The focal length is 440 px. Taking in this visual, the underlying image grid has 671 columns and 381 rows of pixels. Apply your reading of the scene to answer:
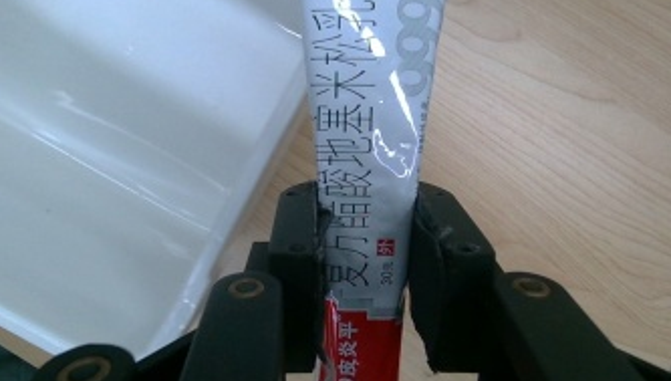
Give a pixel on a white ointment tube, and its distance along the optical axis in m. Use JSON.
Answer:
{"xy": [365, 146], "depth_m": 0.086}

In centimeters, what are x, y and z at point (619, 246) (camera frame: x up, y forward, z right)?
(-3.4, 26.2, 16.9)

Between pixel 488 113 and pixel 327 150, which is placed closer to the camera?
pixel 327 150

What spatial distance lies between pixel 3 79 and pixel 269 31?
164 mm

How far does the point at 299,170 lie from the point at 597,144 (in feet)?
0.567

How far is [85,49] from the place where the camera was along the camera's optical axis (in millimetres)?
254

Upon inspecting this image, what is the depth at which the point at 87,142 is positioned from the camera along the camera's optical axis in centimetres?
26.3

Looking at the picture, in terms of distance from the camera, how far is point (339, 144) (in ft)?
0.282

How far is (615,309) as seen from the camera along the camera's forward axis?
10.58 inches

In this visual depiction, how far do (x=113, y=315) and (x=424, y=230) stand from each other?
26.5cm

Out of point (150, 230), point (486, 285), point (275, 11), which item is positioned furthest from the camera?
point (150, 230)

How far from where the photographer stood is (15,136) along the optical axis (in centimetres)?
26.3

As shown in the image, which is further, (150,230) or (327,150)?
(150,230)

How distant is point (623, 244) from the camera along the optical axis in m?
0.262

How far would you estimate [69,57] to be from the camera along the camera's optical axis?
25.5 cm

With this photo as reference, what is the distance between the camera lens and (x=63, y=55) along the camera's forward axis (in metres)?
0.255

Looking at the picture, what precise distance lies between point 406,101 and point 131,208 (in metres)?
0.234

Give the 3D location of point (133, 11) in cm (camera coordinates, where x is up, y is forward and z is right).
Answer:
(10.3, 24.9, -11.6)
